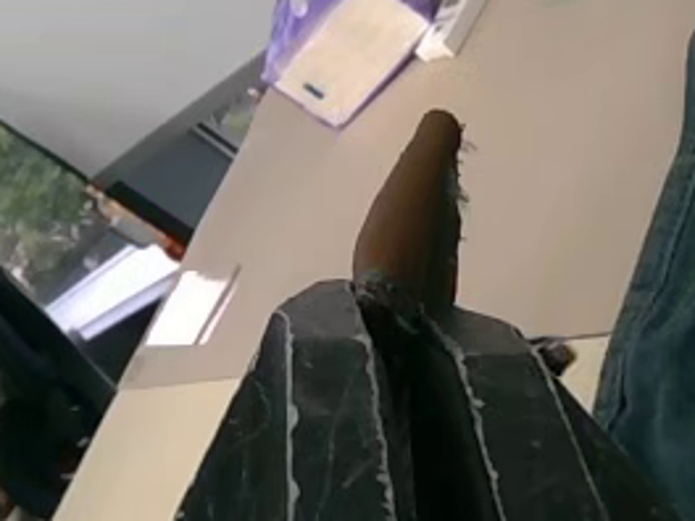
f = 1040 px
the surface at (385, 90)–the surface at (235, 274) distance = 15cm.
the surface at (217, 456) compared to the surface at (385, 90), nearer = The surface at (217, 456).
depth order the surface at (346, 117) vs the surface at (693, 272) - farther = The surface at (346, 117).
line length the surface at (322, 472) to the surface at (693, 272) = 28cm.
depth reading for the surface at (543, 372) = 8cm.
